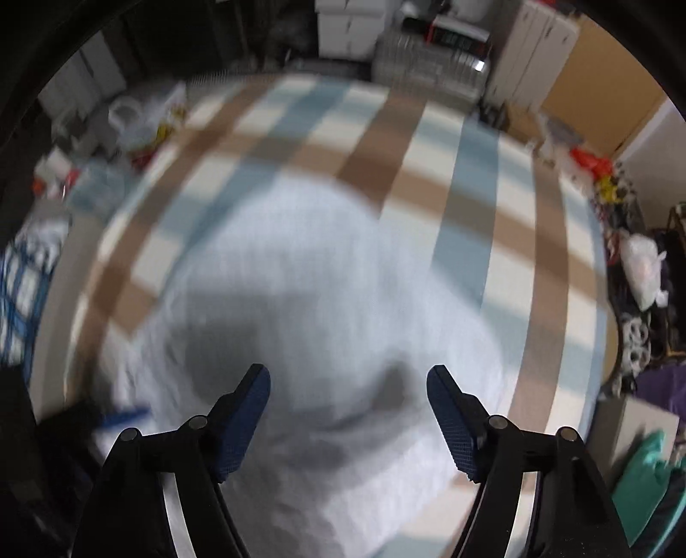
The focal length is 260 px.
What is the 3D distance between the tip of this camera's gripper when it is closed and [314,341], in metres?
0.09

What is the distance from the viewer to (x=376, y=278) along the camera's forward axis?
224 mm

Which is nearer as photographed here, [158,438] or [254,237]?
[158,438]

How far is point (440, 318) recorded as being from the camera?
0.22 m

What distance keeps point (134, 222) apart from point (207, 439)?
0.33 m

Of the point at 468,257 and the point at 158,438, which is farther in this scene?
the point at 468,257

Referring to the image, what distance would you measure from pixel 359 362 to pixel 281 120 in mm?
326

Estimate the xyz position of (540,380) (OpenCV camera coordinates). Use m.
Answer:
(0.196, 0.087, 0.218)

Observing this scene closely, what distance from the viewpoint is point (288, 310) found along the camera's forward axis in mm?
216

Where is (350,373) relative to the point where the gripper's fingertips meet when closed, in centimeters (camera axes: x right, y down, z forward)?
(-0.3, 2.3, 7.3)

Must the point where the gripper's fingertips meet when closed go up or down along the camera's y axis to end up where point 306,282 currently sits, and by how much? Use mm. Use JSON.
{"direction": "up", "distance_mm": 49}

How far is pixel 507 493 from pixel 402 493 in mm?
176

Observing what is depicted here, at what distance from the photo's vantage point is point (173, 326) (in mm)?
198

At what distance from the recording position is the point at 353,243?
0.756 ft

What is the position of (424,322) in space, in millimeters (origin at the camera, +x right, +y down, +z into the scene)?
(60, 21, 217)

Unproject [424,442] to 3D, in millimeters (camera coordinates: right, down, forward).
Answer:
(59, 119, 189)

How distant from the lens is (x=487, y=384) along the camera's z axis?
8.29 inches

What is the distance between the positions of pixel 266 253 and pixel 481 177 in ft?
0.88

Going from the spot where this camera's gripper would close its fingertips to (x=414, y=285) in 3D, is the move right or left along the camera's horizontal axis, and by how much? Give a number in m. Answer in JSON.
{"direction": "right", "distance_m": 0.052}

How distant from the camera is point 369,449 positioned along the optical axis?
0.609 ft

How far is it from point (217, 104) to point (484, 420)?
20.14 inches

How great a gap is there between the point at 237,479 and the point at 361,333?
0.17 m

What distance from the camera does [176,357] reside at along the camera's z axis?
191 millimetres

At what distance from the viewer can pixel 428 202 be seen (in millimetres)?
269

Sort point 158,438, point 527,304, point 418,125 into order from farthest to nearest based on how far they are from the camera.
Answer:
point 418,125 > point 527,304 > point 158,438

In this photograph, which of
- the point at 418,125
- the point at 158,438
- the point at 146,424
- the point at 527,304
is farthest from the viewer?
the point at 418,125

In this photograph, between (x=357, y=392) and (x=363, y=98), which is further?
(x=363, y=98)
